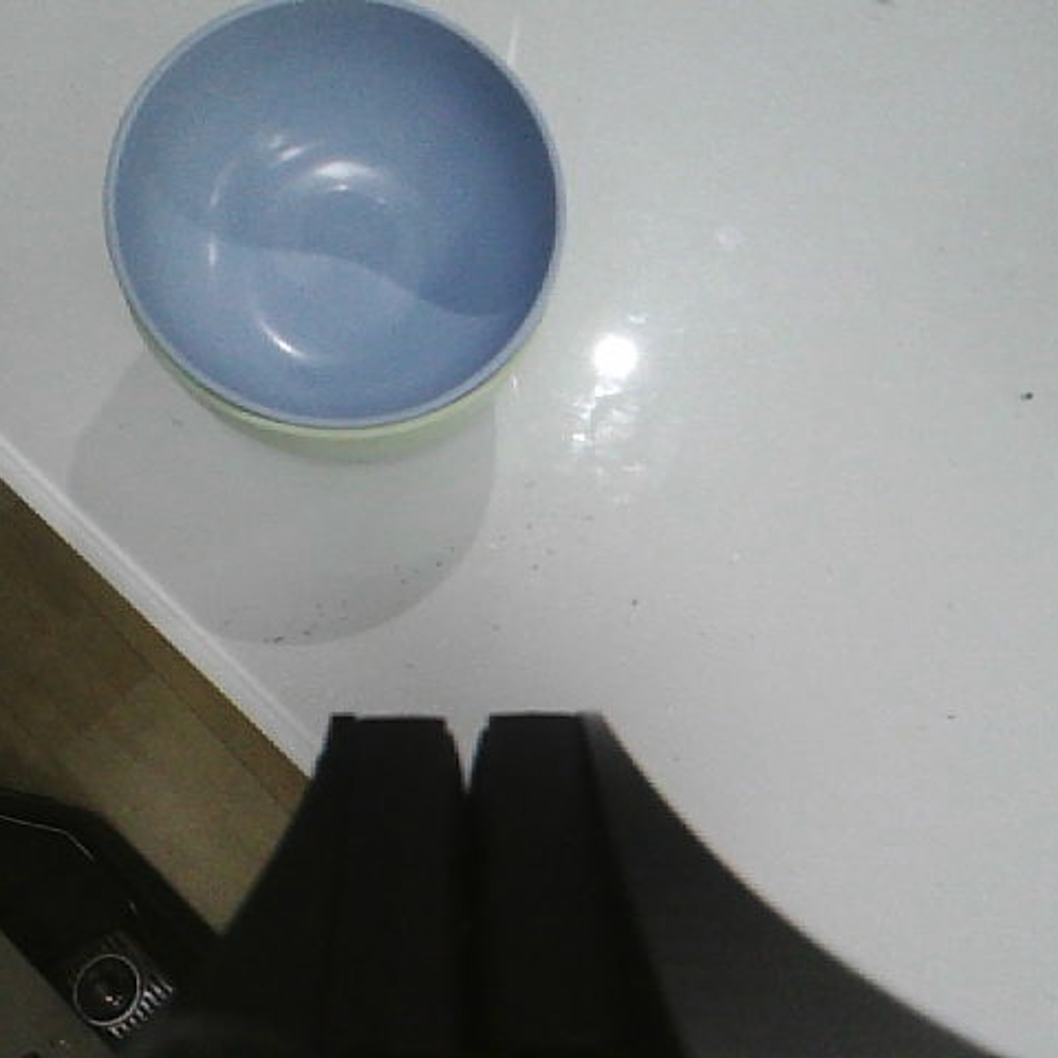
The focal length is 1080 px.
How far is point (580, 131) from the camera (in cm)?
43.3
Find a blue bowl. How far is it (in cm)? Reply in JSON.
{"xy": [333, 197], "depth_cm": 37.7}
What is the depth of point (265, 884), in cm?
8.7
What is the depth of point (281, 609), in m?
0.348
